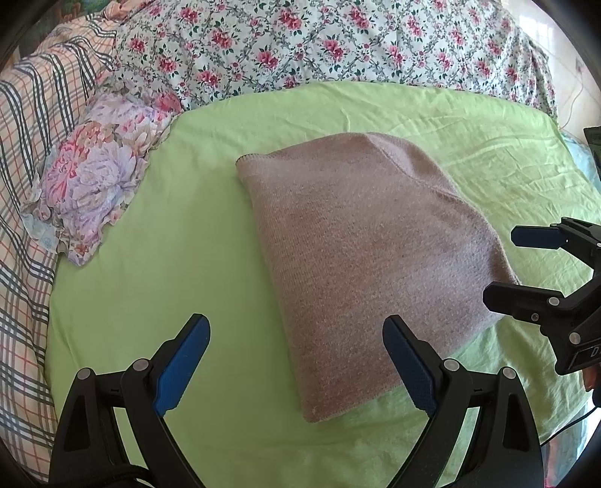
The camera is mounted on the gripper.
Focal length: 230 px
how far away is pixel x=327, y=104 from the camera in this shot Answer: Approx. 0.395 m.
how far away is pixel x=401, y=358 from the camera in this shot Answer: Approx. 0.087 m.
how far away is pixel x=238, y=106 from the camera in this shot Answer: Approx. 0.420 m.
how far away is pixel x=294, y=226 from the camera in this shot Answer: Approx. 0.199 m.
how far away is pixel x=274, y=249 from the camera in this shot Answer: Approx. 0.196 m.
how far away is pixel x=415, y=305 from the camera in this shot Answer: Approx. 0.159 m.
Distance of pixel x=450, y=278 from the lens? Answer: Approx. 0.169 m.
